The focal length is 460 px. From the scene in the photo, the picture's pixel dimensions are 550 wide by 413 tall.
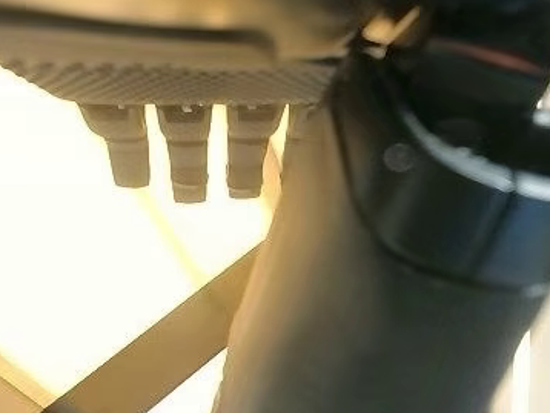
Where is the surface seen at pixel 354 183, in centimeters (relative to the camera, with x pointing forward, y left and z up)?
(5.4, -0.9, 0.2)

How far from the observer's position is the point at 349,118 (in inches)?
2.15

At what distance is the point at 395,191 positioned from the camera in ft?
0.170

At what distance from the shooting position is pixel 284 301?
0.065 m

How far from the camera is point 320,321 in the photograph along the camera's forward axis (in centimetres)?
6.1

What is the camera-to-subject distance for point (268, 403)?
0.070m

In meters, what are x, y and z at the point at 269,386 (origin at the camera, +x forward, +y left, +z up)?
(0.069, 0.001, -0.027)

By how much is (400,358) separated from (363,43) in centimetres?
3.9

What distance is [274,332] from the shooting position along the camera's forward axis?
0.067 m

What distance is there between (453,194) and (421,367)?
0.91 inches

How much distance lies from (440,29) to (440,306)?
3.1 cm

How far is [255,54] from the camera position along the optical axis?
6.0 centimetres

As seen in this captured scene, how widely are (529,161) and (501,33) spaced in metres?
0.014

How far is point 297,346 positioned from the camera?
0.065 metres

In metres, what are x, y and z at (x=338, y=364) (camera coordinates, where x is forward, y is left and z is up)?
(0.062, -0.008, -0.021)

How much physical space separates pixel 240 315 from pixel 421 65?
0.048 m

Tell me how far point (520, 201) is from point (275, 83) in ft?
0.126

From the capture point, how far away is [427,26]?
5.3 cm
